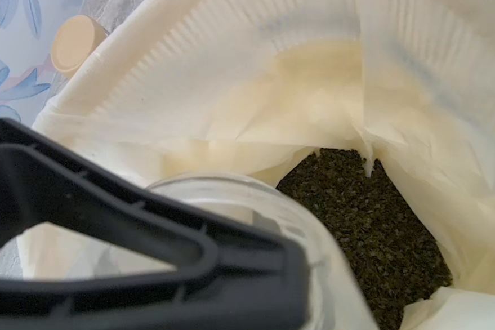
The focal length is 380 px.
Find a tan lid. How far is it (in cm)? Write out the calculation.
Position in the image: (83, 34)
Endpoints: (53, 65), (94, 19)
Apparent size = √((94 − 53)² + (65 − 19)²) = 62 px
Real size ≈ 8.2 cm
Distance = focal length × real size ÷ apparent size = 380 × 8.2 ÷ 62 = 50.3 cm
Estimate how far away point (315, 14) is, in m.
0.242
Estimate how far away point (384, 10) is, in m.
0.204
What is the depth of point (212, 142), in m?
0.310
